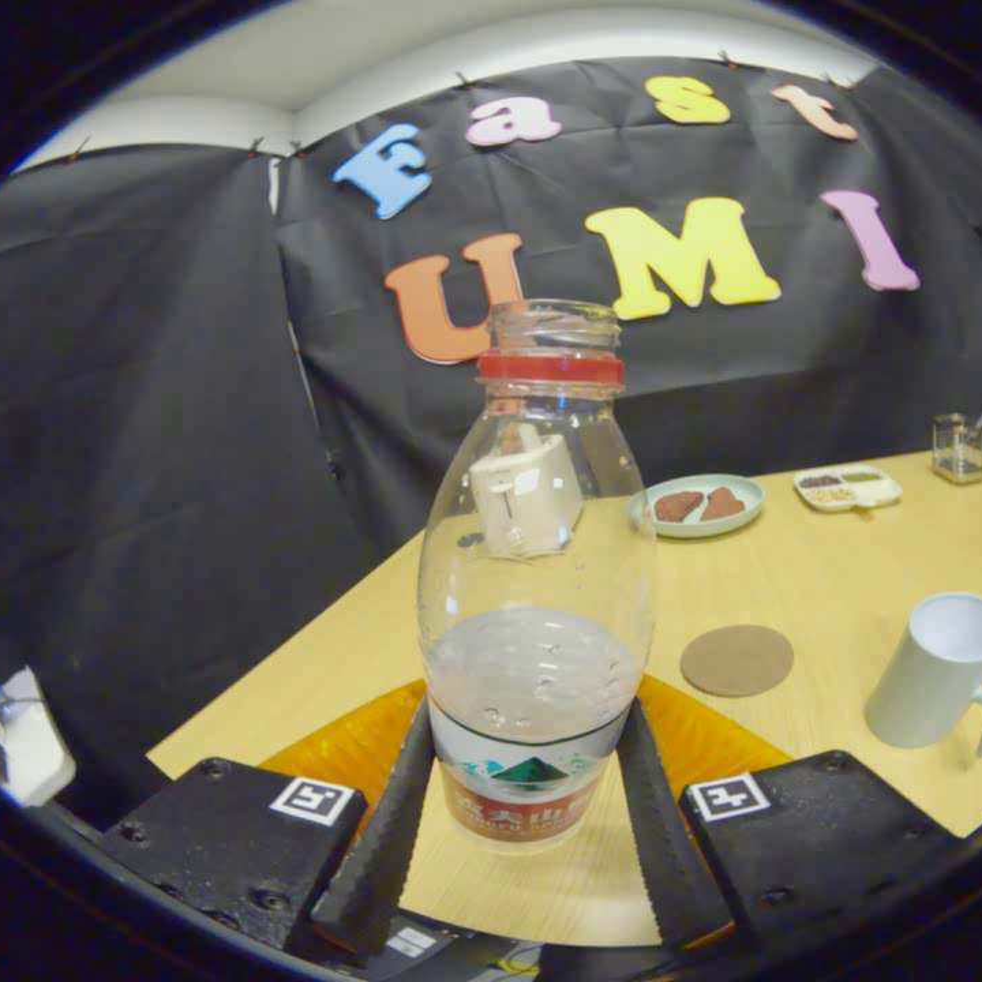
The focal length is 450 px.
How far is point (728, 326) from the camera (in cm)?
70.4
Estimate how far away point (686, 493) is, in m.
0.66
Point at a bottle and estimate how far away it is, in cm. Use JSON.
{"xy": [538, 547], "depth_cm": 8.9}
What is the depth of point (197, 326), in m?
0.68
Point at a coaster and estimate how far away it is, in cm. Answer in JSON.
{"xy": [737, 659], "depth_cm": 31.5}
